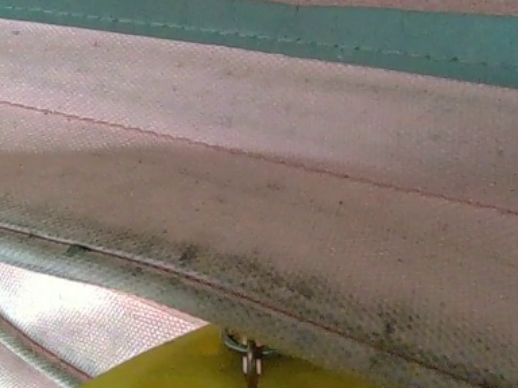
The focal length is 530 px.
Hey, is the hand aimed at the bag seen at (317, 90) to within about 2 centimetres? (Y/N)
N
